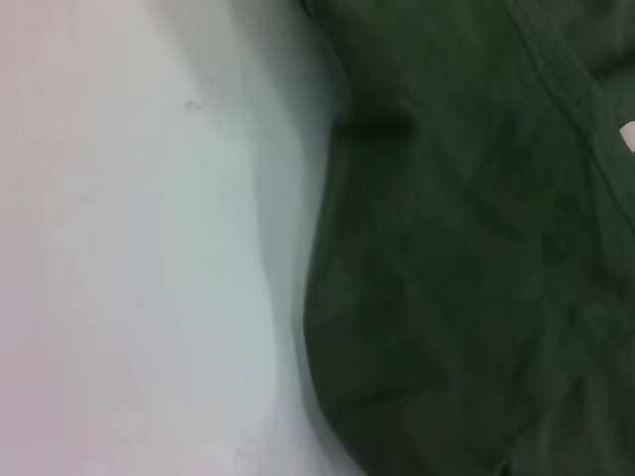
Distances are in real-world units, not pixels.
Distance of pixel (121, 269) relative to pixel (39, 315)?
2.6 cm
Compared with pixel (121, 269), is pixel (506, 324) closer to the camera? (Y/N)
N
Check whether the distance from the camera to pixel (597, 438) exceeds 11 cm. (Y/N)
Y
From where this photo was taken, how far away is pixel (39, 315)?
17.3 cm
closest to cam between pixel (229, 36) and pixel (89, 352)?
pixel (89, 352)
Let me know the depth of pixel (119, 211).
18.7 cm
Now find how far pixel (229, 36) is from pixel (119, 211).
7.5 cm
